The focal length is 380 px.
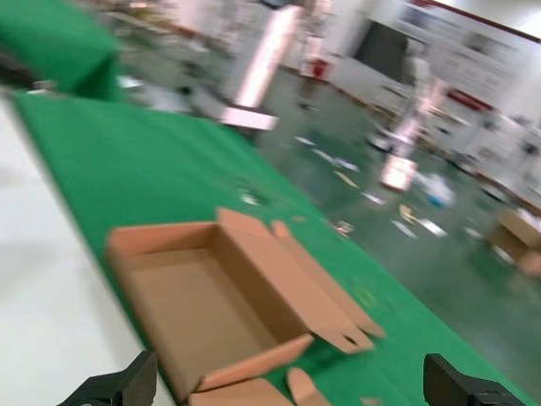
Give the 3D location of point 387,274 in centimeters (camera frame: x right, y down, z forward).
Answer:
(26.4, 16.1, 84.8)

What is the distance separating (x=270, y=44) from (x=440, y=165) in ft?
13.654

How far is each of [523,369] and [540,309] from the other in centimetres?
119.7

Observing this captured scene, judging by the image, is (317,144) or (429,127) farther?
(429,127)

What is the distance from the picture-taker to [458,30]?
233.00 inches

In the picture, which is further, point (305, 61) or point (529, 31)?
point (529, 31)

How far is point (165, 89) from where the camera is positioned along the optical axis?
12.404 feet

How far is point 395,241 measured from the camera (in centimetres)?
311.1

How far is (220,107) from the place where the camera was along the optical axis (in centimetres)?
310.5

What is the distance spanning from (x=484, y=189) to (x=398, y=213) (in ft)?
10.245

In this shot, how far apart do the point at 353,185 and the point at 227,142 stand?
294.9cm

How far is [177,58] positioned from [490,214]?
4772mm

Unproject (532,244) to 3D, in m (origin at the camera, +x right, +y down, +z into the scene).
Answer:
(2.585, 0.410, 3.674)

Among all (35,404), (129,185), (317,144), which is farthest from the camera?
(317,144)

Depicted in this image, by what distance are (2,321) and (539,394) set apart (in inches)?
107.83

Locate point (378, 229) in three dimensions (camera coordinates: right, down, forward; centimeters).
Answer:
(91.9, 22.4, 319.6)

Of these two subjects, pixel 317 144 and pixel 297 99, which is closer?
pixel 317 144

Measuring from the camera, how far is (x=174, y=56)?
16.754 feet

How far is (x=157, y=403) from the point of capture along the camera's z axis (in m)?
0.375

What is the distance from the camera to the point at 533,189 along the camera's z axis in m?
5.613

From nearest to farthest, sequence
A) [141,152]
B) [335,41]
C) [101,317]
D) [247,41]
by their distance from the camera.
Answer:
[101,317] → [141,152] → [247,41] → [335,41]

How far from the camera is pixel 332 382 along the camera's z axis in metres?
0.510

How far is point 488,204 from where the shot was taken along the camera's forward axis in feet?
18.033
